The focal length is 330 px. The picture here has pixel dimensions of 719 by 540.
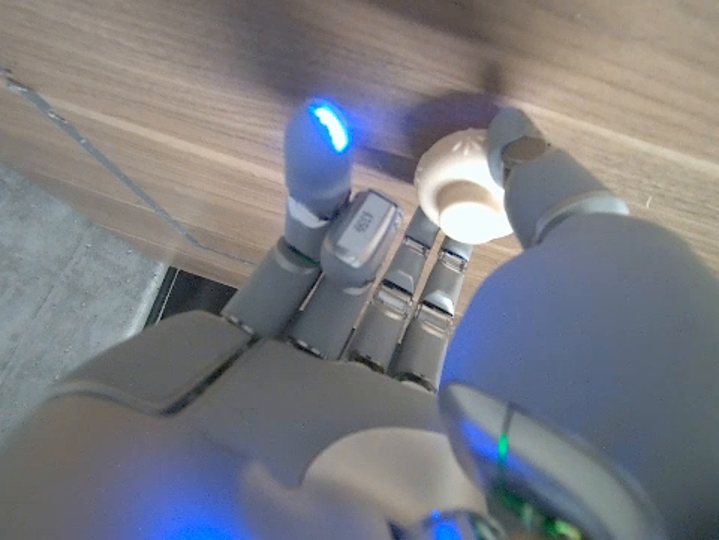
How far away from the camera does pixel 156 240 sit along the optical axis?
563 mm

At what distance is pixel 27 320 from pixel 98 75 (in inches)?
20.72

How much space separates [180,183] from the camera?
0.315m

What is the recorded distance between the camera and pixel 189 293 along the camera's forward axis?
78.5cm

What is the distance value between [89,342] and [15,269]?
0.627ft

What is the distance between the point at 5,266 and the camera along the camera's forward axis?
50.1 cm

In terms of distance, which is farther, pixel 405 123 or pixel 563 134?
pixel 405 123

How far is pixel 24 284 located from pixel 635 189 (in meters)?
0.733

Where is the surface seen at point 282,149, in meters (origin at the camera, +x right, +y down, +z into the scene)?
(-0.046, -0.068, 0.209)

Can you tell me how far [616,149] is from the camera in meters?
0.126

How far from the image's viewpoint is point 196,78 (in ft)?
0.584

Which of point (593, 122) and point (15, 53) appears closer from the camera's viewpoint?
point (593, 122)

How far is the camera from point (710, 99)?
0.100 metres

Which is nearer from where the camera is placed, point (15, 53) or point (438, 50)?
point (438, 50)

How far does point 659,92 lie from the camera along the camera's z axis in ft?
0.338

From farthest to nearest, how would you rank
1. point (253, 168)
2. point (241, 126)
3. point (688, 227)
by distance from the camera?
1. point (253, 168)
2. point (241, 126)
3. point (688, 227)

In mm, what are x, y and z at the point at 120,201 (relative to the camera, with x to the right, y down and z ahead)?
(-288, -76, 428)

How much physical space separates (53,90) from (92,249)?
46.6cm

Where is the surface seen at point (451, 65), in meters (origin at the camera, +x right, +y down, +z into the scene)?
(0.034, -0.069, 0.121)

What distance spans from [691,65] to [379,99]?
0.105 meters

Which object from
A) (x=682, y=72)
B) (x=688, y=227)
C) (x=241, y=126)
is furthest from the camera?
(x=241, y=126)

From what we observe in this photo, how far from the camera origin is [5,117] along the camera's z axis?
1.004ft

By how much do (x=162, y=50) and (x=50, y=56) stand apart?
0.294ft
